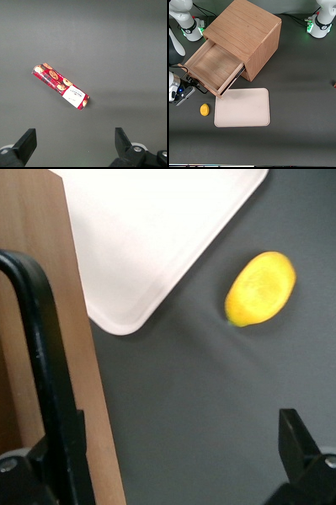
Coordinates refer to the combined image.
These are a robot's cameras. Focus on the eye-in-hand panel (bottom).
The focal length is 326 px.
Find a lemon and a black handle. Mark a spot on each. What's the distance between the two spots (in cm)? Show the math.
Lemon: at (261, 288), depth ~ 32.0 cm
Black handle: at (41, 328), depth ~ 10.8 cm
Gap in the image plane ~ 11.5 cm
Depth gap = 32.0 - 10.8 = 21.2 cm
Straight-line distance = sqrt(gap in the image plane**2 + depth gap**2) = sqrt(11.5**2 + 21.2**2) = 24.1 cm
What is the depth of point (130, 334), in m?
0.38
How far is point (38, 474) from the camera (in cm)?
10.3
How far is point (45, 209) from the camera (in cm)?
19.9
